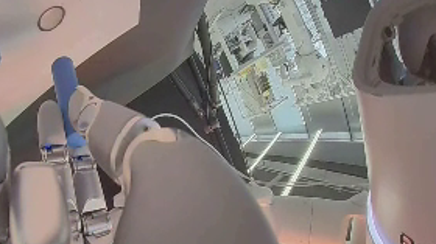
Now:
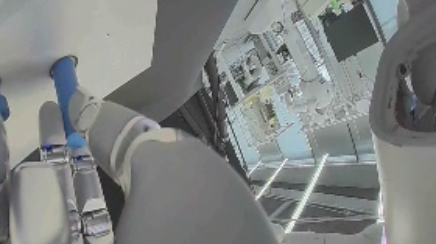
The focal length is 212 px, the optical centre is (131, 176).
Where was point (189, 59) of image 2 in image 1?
[179, 22]
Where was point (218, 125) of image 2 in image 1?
[210, 89]
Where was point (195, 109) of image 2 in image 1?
[187, 74]
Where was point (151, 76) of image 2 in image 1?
[140, 35]
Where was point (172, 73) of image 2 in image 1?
[161, 33]
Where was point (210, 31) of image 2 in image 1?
out of view
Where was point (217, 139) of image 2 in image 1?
[209, 106]
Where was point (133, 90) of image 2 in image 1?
[121, 48]
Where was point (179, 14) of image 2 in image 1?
out of view
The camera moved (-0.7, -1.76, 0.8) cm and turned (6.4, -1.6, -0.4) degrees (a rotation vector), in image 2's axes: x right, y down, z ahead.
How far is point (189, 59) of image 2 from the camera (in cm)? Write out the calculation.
In image 1: (179, 22)
Lens distortion: too large to triangulate
Depth by eye ~ 31.4 cm
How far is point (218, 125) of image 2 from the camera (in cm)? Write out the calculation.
In image 1: (210, 89)
Lens distortion: too large to triangulate
Depth by eye ~ 64.3 cm
